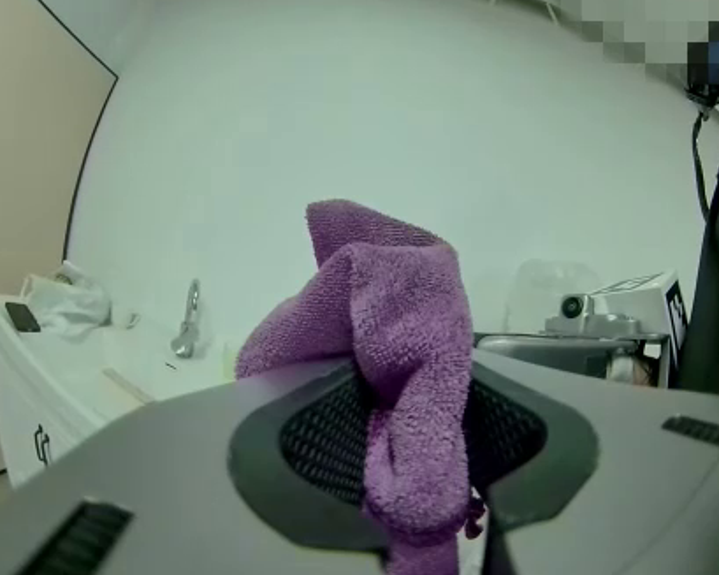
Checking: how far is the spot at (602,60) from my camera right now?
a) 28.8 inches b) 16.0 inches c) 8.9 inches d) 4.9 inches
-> a
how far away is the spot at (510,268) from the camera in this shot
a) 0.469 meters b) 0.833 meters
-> b
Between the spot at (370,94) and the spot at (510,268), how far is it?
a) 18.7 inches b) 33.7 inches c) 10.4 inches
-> b
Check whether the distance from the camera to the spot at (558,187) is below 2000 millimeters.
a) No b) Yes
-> b
